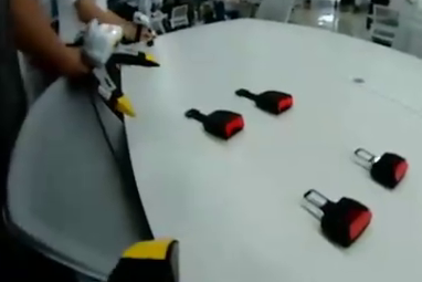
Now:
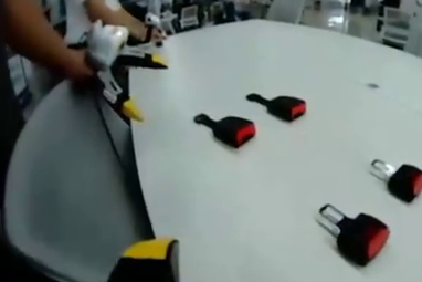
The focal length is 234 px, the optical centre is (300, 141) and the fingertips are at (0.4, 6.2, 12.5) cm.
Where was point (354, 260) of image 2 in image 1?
[337, 241]
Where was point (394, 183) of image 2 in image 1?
[377, 170]
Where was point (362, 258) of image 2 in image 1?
[345, 239]
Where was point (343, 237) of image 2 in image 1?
[326, 219]
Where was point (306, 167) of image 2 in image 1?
[292, 157]
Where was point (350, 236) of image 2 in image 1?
[333, 219]
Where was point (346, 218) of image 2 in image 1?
[329, 202]
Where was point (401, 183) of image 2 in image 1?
[383, 169]
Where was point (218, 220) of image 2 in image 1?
[209, 209]
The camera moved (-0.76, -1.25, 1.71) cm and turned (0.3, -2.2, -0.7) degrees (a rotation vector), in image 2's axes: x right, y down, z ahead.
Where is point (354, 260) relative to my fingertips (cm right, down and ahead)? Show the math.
Same point in image 1: (337, 241)
Lens distortion: too large to triangulate
Depth by eye ≈ 23.1 cm
Right of the camera ≈ 6.0 cm
Down from the camera ≈ 13.2 cm
Offset = (right, down, depth) - fingertips = (6.0, 13.2, 23.1) - (0.4, 6.2, 12.5) = (5.6, 7.0, 10.6) cm
Between the fingers? no
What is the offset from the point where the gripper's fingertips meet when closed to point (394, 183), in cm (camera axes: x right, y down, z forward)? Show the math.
Same point in image 1: (377, 170)
Lens distortion: too large to triangulate
Depth by eye ≈ 30.5 cm
Right of the camera ≈ 13.3 cm
Down from the camera ≈ 5.8 cm
Offset = (right, down, depth) - fingertips = (13.3, 5.8, 30.5) - (0.4, 6.2, 12.5) = (12.9, -0.4, 18.0) cm
Between the fingers? no
